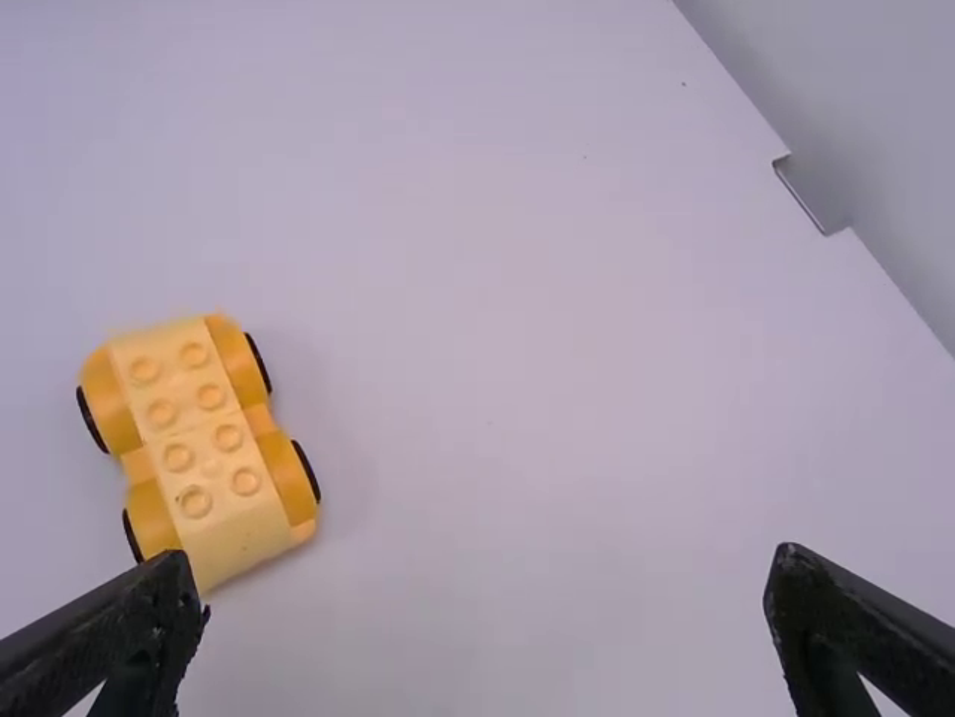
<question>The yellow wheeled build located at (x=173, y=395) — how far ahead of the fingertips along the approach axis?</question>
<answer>I'd say 9.6 cm.</answer>
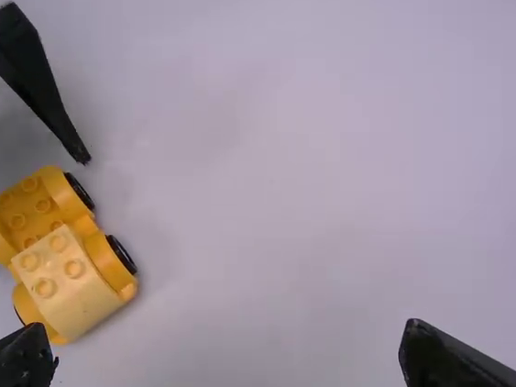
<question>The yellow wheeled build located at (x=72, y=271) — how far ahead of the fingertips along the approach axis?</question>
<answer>I'd say 7.3 cm.</answer>
